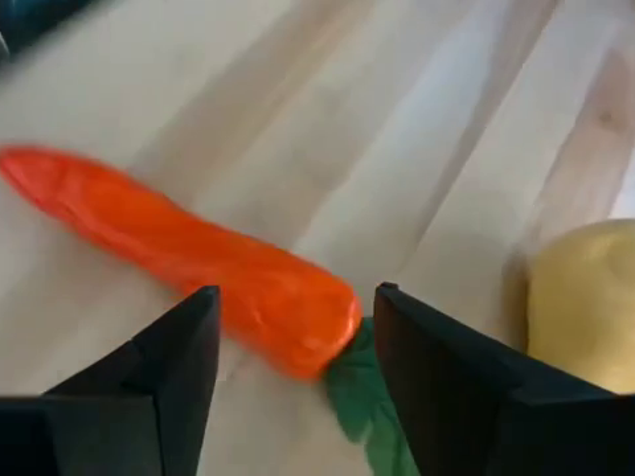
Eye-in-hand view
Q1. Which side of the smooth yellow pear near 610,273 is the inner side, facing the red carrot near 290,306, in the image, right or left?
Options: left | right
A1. left

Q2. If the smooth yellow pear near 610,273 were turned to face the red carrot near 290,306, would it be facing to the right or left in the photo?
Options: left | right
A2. left

